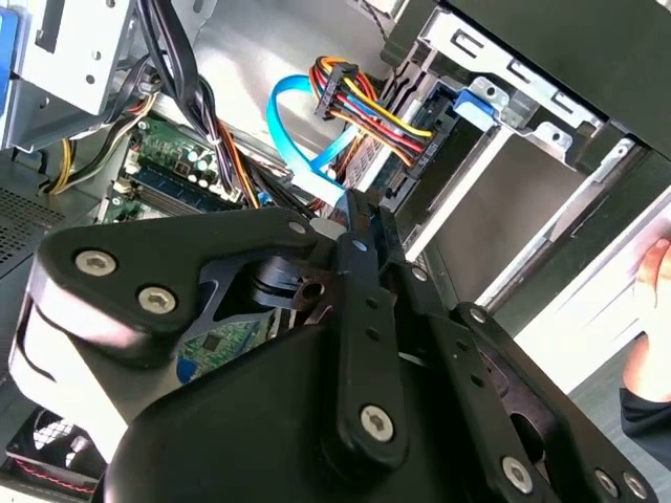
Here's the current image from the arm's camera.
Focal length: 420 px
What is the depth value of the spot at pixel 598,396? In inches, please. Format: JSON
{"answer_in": 64.8}
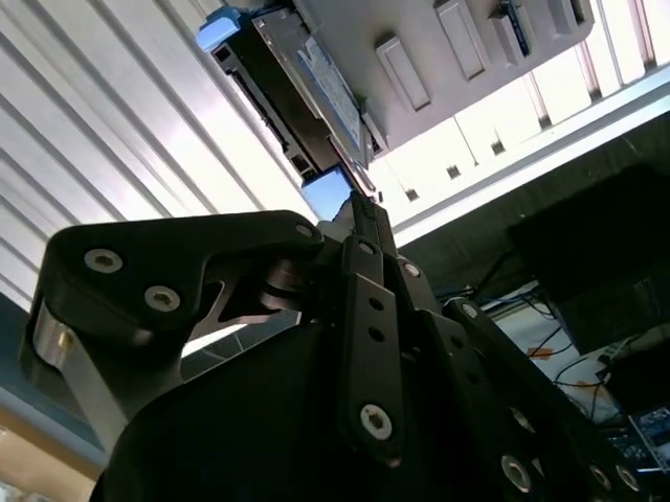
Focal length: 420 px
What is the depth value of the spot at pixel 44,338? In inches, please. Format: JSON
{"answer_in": 3.1}
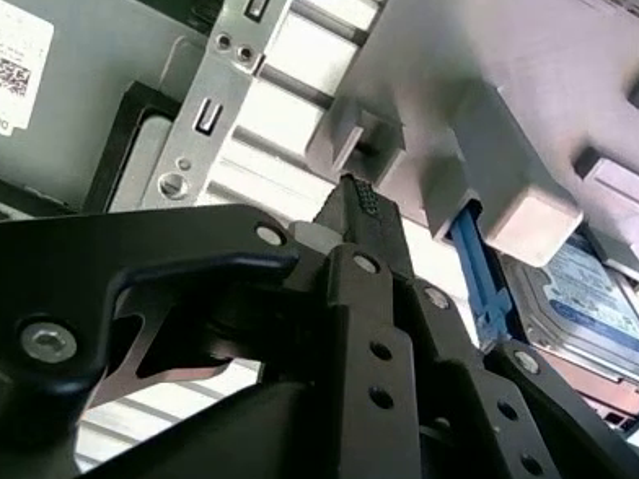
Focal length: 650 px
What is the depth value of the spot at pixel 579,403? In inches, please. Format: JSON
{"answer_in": 4.3}
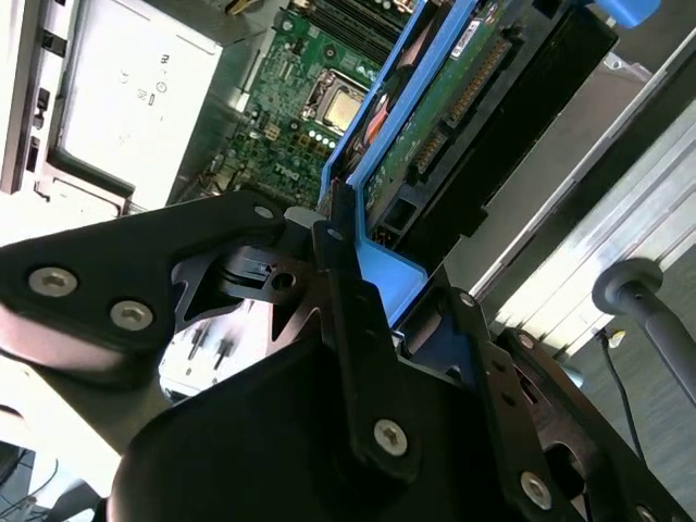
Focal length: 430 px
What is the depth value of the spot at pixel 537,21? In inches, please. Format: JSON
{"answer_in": 4.1}
